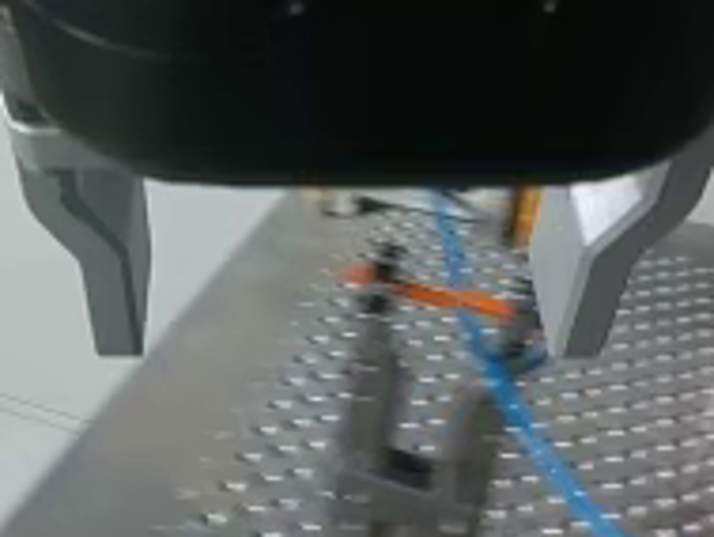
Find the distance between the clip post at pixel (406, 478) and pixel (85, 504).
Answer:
approx. 7.8 in
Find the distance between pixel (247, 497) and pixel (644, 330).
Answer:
approx. 10.2 in
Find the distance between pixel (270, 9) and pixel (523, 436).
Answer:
approx. 16.5 in
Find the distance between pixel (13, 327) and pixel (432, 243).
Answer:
approx. 39.9 in
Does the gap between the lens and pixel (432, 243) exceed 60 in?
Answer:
no
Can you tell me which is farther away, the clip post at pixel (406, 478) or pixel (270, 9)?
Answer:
the clip post at pixel (406, 478)
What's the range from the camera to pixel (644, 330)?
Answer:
approx. 23.3 in
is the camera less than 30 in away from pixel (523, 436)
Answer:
yes
